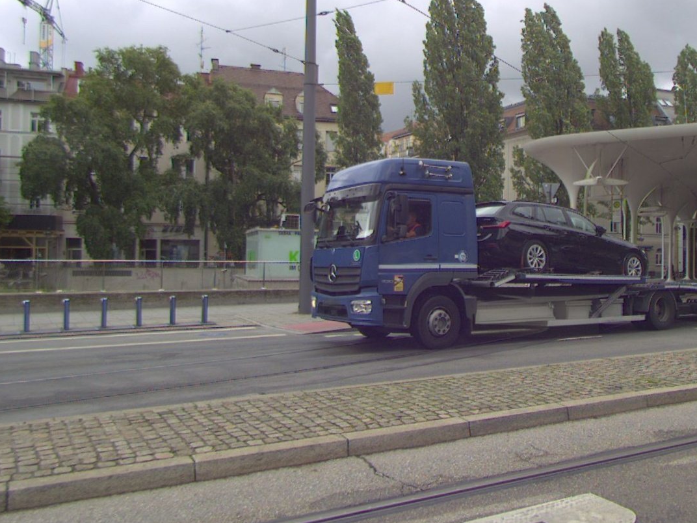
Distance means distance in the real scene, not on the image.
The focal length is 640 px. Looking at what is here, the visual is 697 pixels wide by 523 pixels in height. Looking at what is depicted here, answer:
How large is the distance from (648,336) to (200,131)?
49793 millimetres

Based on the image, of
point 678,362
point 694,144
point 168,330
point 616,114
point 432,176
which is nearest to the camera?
point 678,362

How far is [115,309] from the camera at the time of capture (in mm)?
16369

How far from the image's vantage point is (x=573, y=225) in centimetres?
1200

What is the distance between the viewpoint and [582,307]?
1216cm

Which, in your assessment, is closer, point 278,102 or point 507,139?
point 278,102

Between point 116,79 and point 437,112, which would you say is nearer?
point 116,79

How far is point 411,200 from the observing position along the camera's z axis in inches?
408

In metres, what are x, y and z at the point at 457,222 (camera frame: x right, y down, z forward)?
(1.83, -0.62, 10.56)

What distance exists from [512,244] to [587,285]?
9.29ft

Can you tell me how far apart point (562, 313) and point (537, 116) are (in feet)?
178

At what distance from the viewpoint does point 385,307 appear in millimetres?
10213

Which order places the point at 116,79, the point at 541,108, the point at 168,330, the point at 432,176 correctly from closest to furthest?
the point at 432,176 → the point at 168,330 → the point at 116,79 → the point at 541,108

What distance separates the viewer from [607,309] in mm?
12649

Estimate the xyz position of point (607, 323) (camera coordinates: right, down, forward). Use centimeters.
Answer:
(556, 128, 1333)

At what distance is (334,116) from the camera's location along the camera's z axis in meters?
57.7

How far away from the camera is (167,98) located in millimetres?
50705

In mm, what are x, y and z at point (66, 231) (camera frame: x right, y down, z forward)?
(-25685, -2724, 61380)

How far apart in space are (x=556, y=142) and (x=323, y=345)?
21.2 metres

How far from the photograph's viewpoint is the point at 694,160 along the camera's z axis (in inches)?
1349

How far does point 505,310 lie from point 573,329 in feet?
4.44

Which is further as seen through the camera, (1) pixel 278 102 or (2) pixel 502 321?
(1) pixel 278 102

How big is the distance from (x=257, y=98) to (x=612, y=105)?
36.8 meters
